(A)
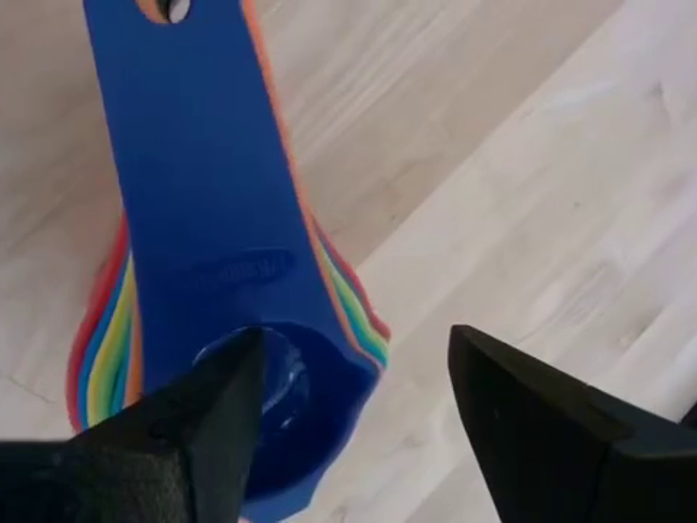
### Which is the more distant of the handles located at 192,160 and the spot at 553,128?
The spot at 553,128

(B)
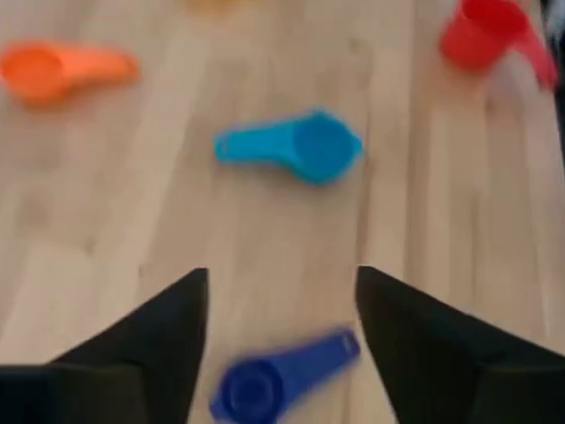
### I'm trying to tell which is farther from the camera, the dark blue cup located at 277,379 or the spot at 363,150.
The spot at 363,150

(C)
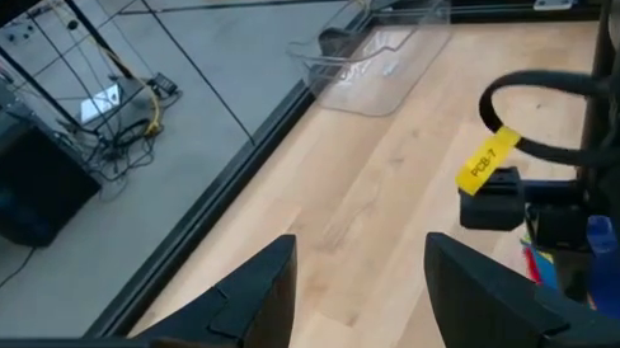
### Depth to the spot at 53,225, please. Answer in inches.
Approximately 88.0 inches

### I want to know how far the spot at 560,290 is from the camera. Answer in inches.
Approximately 9.3 inches

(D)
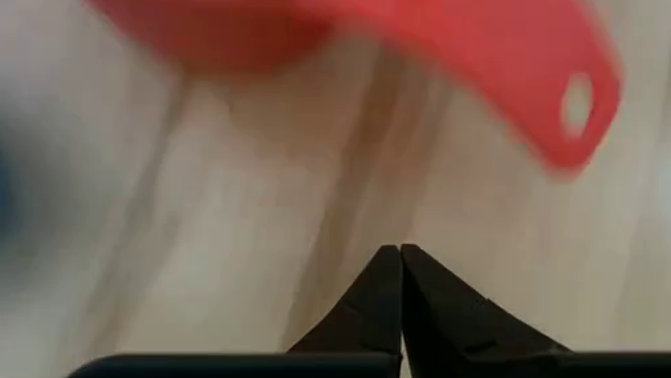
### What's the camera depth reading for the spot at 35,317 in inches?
Approximately 4.1 inches

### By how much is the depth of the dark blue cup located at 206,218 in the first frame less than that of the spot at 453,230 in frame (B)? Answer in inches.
11.6 inches

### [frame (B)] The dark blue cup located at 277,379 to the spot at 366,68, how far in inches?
Approximately 13.3 inches

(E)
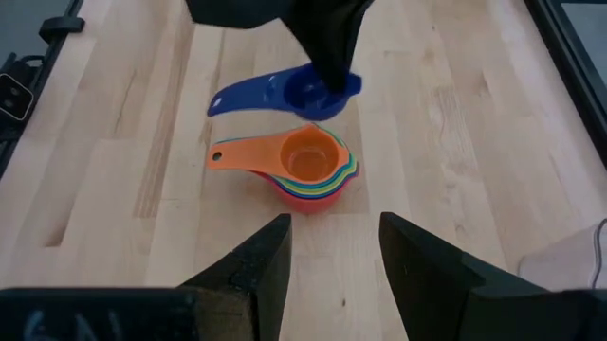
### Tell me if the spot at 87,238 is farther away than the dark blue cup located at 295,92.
Yes

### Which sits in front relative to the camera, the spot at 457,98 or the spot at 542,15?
The spot at 457,98

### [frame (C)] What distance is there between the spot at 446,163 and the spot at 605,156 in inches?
Approximately 12.6 inches

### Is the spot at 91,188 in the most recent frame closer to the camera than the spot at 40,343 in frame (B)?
No

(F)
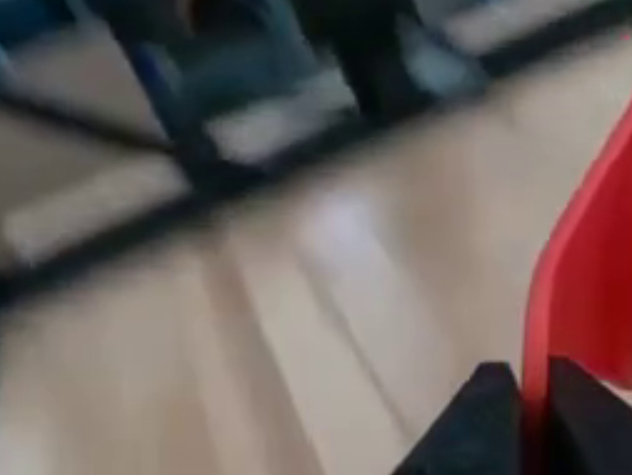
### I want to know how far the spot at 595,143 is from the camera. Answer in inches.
Approximately 21.6 inches

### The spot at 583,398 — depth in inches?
Approximately 3.4 inches

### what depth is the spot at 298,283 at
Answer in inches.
Approximately 21.1 inches

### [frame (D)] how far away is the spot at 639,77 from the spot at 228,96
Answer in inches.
Approximately 5.0 inches

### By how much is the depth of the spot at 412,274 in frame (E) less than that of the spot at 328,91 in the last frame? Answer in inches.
25.0 inches

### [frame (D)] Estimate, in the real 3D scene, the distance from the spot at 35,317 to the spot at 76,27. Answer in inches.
Approximately 2.8 inches

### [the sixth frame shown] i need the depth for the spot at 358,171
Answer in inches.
Approximately 25.3 inches

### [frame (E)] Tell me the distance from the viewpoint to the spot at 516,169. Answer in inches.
Approximately 14.5 inches

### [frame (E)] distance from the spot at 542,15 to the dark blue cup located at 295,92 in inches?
Approximately 19.3 inches

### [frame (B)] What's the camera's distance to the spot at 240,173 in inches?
Approximately 14.3 inches

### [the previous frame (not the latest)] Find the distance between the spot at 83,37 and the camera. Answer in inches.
Approximately 17.7 inches

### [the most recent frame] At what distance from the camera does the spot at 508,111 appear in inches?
Approximately 25.2 inches

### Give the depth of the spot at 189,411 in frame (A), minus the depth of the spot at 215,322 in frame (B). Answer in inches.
-9.7 inches

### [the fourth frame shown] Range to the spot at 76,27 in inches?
Approximately 4.5 inches

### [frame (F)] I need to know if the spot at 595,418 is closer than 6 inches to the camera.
Yes

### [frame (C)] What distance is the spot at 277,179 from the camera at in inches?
Approximately 23.0 inches

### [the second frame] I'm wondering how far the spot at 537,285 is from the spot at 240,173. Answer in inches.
Approximately 11.9 inches

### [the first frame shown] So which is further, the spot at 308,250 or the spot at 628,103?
The spot at 628,103

